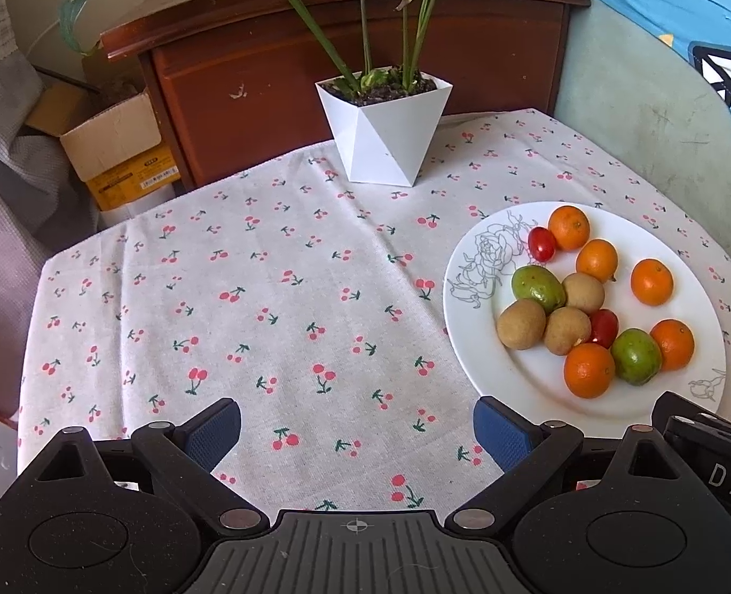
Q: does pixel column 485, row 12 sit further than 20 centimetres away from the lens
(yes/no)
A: Yes.
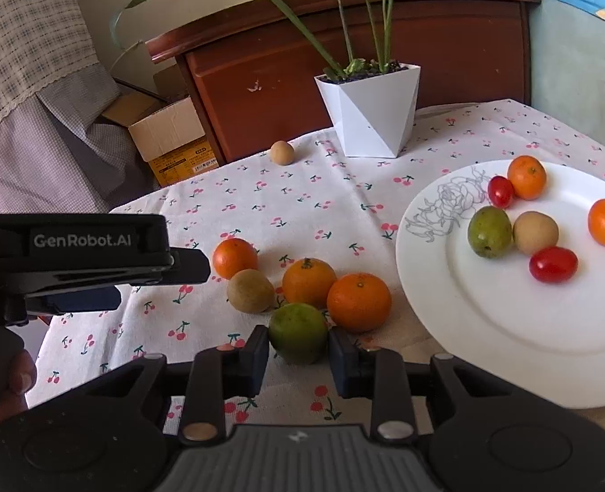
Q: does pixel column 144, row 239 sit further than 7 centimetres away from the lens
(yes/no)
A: Yes.
